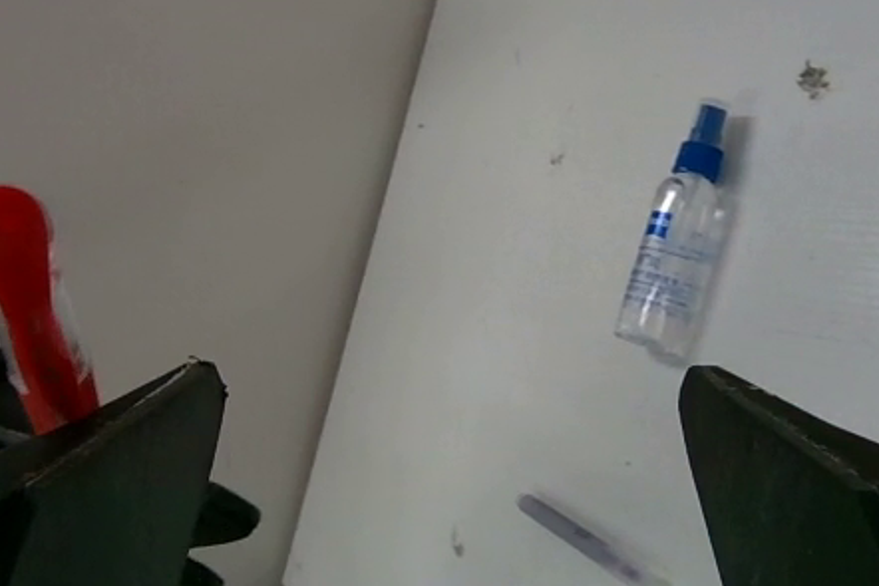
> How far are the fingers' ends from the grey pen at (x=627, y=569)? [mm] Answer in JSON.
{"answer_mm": 289}
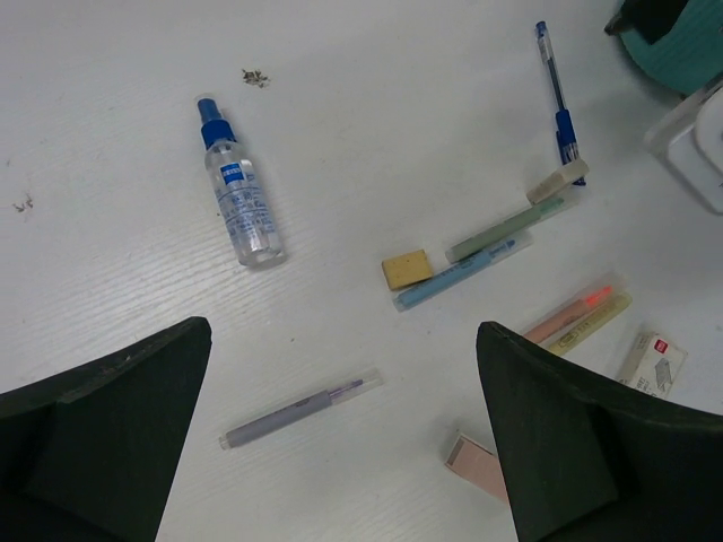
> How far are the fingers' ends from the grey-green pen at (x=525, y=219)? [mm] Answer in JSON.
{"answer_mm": 244}
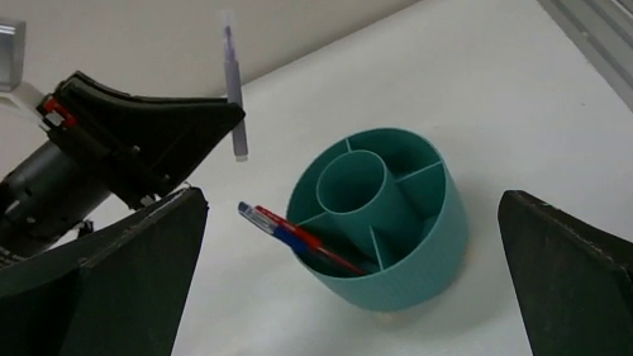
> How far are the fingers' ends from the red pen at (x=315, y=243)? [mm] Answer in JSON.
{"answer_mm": 278}
